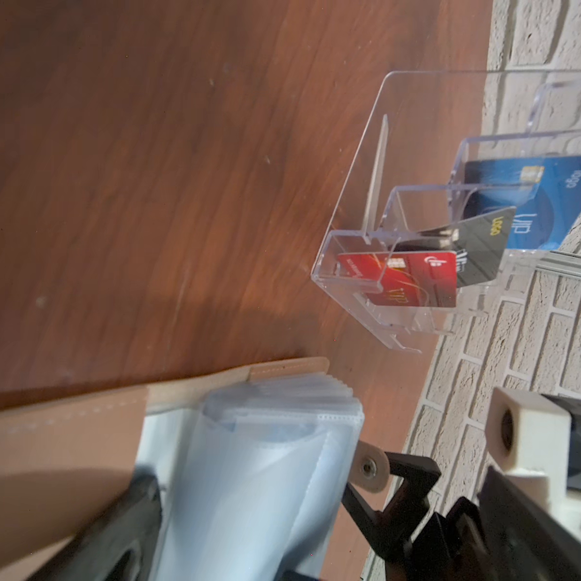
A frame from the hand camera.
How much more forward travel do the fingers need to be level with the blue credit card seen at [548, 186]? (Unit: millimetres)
86 mm.
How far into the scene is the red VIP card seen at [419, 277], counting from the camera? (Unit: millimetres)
163 mm.
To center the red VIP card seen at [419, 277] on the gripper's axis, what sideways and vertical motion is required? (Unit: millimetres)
49 mm to the right, 23 mm up.
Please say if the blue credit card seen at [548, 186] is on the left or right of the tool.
Right.
